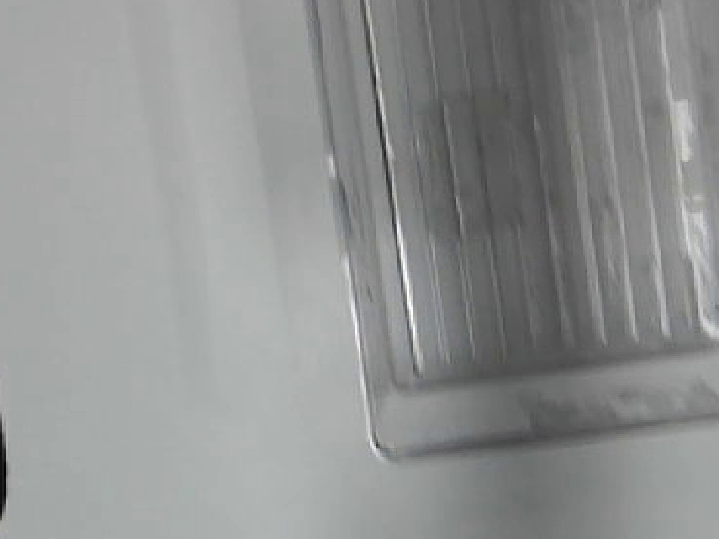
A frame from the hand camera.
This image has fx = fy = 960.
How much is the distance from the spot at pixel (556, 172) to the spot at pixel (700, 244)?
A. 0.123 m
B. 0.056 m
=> B
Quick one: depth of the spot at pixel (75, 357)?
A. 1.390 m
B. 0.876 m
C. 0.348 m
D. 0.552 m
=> C
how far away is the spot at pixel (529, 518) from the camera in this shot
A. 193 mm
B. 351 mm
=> B
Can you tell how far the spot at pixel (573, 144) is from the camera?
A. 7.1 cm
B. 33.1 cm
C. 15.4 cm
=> B
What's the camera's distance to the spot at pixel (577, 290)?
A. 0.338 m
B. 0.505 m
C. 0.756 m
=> A
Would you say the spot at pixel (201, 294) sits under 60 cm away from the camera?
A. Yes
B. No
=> A
